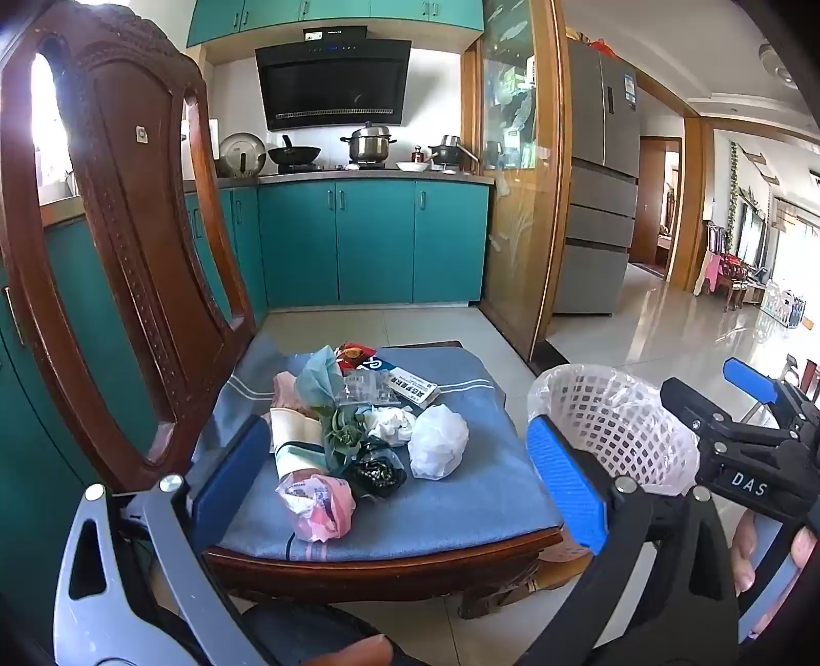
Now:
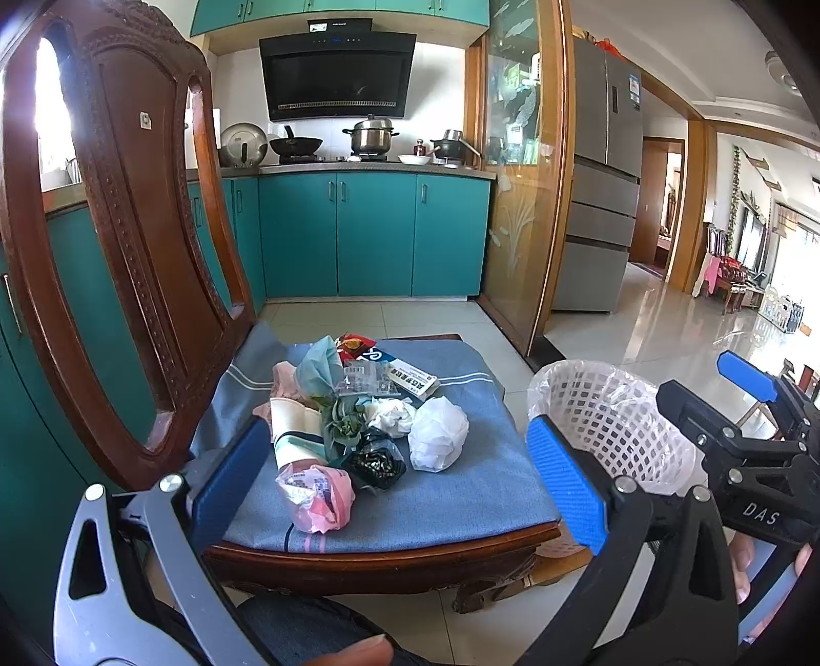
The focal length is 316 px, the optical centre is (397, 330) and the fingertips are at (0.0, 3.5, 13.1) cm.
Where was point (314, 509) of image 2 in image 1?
[314, 518]
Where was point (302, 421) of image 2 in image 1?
[302, 431]
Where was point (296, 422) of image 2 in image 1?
[297, 432]
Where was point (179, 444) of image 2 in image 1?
[181, 455]
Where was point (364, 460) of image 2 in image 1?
[364, 469]
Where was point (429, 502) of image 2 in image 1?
[430, 509]
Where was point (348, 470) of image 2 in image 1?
[348, 479]
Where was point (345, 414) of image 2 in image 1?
[344, 424]
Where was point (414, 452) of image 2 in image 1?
[414, 460]
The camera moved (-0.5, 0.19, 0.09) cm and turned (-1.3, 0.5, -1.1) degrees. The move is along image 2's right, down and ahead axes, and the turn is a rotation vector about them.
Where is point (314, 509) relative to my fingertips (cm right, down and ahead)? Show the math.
In image 1: (314, 518)
Lens distortion: too large to triangulate
Depth: about 22.1 cm
Right of the camera: about -6.8 cm
Down from the camera: about 14.6 cm
Offset = (right, down, depth) - fingertips = (-6.8, 14.6, 22.1) - (0.0, 3.5, 13.1) = (-6.8, 11.1, 9.0) cm
Between the fingers? no
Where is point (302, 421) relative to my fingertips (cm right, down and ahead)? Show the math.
In image 1: (302, 431)
Lens distortion: small
Without the rotation = (302, 431) rotated by (1.3, -0.5, 1.1) degrees = (298, 422)
Parallax in x = 298 - 302 = -4 px, too small to triangulate
Depth: about 33.8 cm
Right of the camera: about -10.8 cm
Down from the camera: about 10.4 cm
Offset = (right, down, depth) - fingertips = (-10.8, 10.4, 33.8) - (0.0, 3.5, 13.1) = (-10.8, 6.9, 20.7) cm
Between the fingers? no
